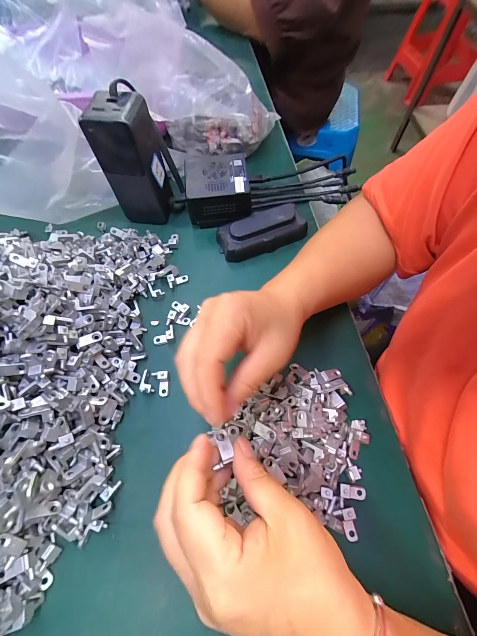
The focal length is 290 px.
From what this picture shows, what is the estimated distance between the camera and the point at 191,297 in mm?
333

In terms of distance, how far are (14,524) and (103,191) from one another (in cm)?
35.0

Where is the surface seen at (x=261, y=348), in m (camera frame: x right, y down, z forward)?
(0.016, 0.021, 0.199)

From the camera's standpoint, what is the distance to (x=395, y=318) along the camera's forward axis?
531mm

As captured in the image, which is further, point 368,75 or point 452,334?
point 368,75

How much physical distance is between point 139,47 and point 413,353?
1.643 ft

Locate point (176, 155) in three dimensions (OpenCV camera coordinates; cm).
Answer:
(-8.8, -23.1, 40.8)

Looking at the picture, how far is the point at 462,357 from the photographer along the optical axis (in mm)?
205

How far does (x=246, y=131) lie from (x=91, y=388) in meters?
0.361

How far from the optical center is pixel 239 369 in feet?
0.647

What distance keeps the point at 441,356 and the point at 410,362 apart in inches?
1.17

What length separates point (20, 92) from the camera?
12.61 inches

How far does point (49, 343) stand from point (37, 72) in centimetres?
47.5

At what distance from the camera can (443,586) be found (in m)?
0.215

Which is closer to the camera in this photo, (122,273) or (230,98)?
(122,273)

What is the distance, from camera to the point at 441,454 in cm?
23.0

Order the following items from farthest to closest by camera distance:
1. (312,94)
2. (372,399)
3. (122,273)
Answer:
(312,94)
(122,273)
(372,399)

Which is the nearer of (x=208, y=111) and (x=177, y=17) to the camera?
(x=208, y=111)

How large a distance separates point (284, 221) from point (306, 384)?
7.49 inches

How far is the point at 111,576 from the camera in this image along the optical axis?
0.732 feet

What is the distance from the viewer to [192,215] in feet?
1.178

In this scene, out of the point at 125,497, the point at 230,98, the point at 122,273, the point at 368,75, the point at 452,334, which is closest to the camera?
the point at 452,334

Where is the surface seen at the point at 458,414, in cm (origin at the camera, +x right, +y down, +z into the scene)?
(16.0, 7.0, 20.9)
